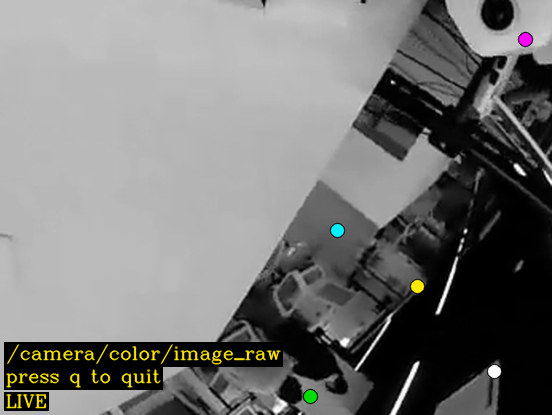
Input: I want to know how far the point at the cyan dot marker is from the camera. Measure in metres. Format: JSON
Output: {"answer_m": 4.53}
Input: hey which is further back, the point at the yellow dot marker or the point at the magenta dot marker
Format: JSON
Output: {"answer": "point at the yellow dot marker"}
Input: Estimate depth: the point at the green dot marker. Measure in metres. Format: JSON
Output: {"answer_m": 4.83}
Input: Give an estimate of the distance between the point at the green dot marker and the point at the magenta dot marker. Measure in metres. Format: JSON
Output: {"answer_m": 5.68}
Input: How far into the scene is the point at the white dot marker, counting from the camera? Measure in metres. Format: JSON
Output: {"answer_m": 2.48}
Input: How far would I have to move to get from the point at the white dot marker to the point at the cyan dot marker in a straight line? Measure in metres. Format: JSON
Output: {"answer_m": 2.73}
